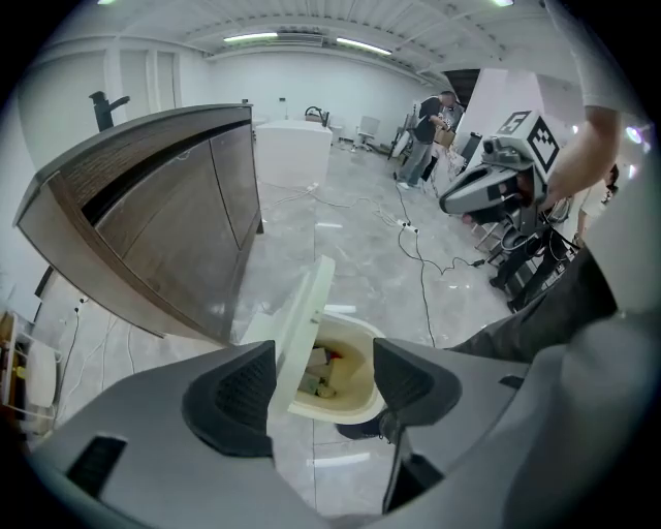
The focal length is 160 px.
The surface at 374,249 lies at roughly 1.103 metres from the camera.
Measured from the camera, the surface at 232,267 is 0.562 metres away.
From the surface at 374,249 to the surface at 232,267 it is 0.908 metres.
Of the surface at 418,161 and the surface at 192,335, the one with the larger depth is the surface at 418,161.
The actual distance between the surface at 223,316 and the surface at 278,169 is close to 1.532 metres.
Looking through the camera, the surface at 278,169 is about 1.438 metres away.
The photo places the surface at 223,316 at a depth of 0.461 metres.
